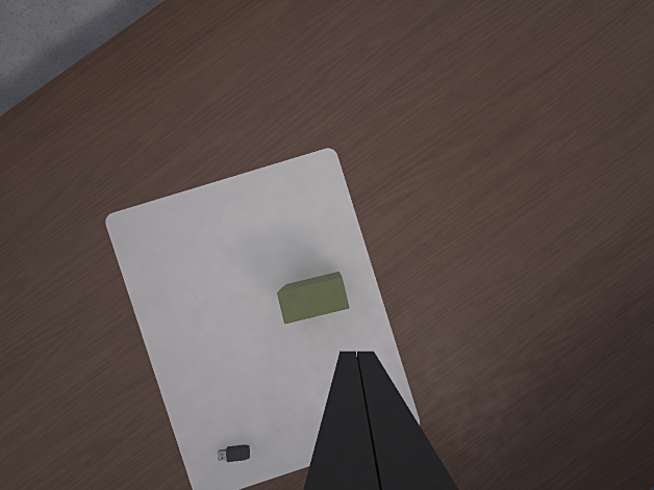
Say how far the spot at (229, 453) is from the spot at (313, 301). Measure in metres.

0.248 meters

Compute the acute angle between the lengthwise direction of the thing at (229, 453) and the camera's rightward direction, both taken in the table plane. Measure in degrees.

5°

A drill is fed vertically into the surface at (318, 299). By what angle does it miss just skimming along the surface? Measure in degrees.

90°

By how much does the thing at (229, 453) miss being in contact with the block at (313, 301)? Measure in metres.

0.190 meters

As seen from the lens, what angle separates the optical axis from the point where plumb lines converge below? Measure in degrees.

1°

